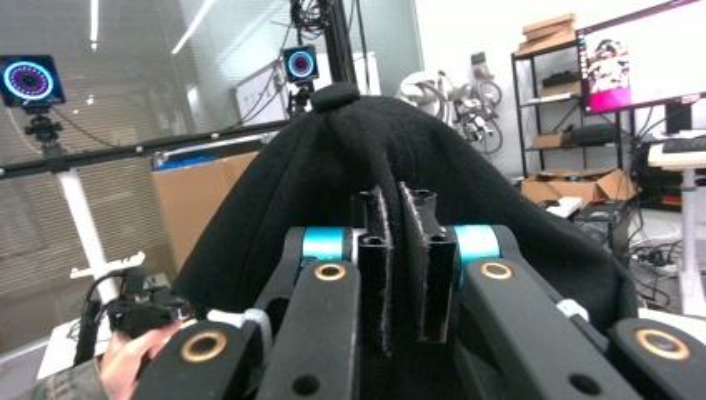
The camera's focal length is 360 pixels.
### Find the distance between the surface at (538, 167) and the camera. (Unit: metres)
3.18 meters

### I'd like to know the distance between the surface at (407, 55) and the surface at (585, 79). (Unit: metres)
2.20 meters

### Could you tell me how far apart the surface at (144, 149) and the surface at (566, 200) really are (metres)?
1.78 meters

